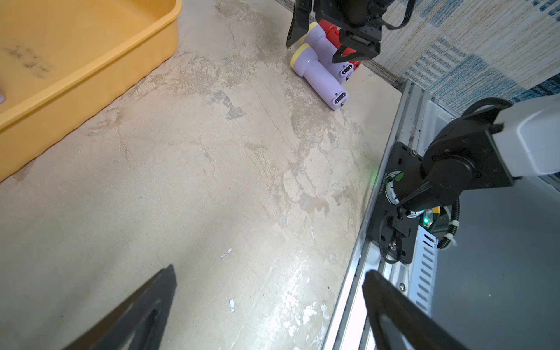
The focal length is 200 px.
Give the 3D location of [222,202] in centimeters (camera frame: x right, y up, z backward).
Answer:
(-6.3, -3.8, -24.9)

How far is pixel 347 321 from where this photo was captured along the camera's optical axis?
0.774ft

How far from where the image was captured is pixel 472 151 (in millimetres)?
214

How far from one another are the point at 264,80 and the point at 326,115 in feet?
0.413

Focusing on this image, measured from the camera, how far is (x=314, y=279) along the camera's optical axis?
9.60 inches

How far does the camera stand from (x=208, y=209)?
0.241 m

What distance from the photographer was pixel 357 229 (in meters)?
0.287

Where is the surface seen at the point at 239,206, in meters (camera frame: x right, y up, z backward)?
(-0.043, -0.044, -0.252)

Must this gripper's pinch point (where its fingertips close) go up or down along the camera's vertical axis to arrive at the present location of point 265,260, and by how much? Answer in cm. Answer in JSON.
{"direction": "down", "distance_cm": 5.2}

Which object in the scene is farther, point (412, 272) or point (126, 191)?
point (412, 272)

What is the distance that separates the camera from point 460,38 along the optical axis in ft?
1.274

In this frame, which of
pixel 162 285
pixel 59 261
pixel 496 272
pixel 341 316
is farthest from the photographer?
pixel 496 272

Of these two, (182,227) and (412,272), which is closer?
(182,227)

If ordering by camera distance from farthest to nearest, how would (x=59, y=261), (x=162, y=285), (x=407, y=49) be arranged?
1. (x=407, y=49)
2. (x=59, y=261)
3. (x=162, y=285)

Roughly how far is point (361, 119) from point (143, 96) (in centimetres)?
36.7

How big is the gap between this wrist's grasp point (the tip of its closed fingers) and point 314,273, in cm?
17.5

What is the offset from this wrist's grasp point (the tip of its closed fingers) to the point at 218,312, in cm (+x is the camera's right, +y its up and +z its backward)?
(-5.6, -9.0, -11.0)

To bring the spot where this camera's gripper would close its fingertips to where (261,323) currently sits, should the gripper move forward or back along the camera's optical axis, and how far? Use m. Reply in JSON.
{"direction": "forward", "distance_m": 0.116}

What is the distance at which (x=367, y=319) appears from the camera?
243 millimetres

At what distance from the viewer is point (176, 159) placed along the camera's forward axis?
0.831 feet

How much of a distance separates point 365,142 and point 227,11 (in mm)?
362

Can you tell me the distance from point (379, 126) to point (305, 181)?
0.210 meters

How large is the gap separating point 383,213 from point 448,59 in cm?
37.1

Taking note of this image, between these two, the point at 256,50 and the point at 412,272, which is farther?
the point at 256,50

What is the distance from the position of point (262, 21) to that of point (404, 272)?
0.496 m

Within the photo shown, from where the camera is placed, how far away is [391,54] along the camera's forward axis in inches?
18.11

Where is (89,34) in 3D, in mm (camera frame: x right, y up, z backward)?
(-265, 183, -282)
